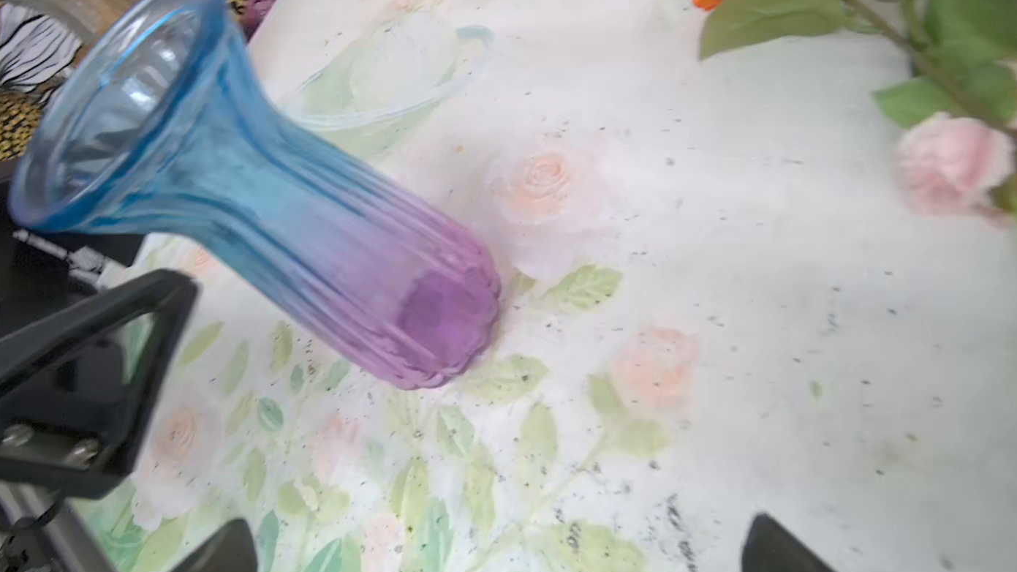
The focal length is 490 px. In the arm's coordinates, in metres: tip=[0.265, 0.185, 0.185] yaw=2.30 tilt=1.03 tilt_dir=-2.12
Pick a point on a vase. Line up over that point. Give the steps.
Vase: pixel (163, 148)
Spot straight below the gripper: (658, 545)
Error right in the picture ≈ -0.102 m
Error up in the picture ≈ 0.107 m
Picture right, in the arm's axes = (cos(yaw), sin(yaw)) = (cos(2.30), sin(2.30)) = (-0.666, 0.746)
Picture up, in the arm's axes = (-sin(yaw), cos(yaw)) = (-0.746, -0.666)
Move = error right × picture right + error up × picture up = -0.102 × (-0.666, 0.746) + 0.107 × (-0.746, -0.666) = (-0.012, -0.147) m
Goal = tip + move = (0.265, 0.185) + (-0.012, -0.147) = (0.253, 0.038) m
Distance to move = √((-0.012)² + (-0.147)²) = 0.147 m
Lined up before moving (within 0.02 m)? 0.147 ≥ 0.02, so no
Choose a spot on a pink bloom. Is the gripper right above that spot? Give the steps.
Pink bloom: pixel (953, 153)
Spot straight below the gripper: (658, 545)
Error right in the picture ≈ 0.154 m
Error up in the picture ≈ 0.140 m
Picture right, in the arm's axes = (cos(yaw), sin(yaw)) = (cos(2.30), sin(2.30)) = (-0.666, 0.746)
Picture up, in the arm's axes = (-sin(yaw), cos(yaw)) = (-0.746, -0.666)
Move = error right × picture right + error up × picture up = 0.154 × (-0.666, 0.746) + 0.140 × (-0.746, -0.666) = (-0.207, 0.022) m
Goal = tip + move = (0.265, 0.185) + (-0.207, 0.022) = (0.058, 0.207) m
Distance to move = √((-0.207)² + 0.022²) = 0.208 m
Lined up (within 0.02 m)? 0.208 ≥ 0.02, so no
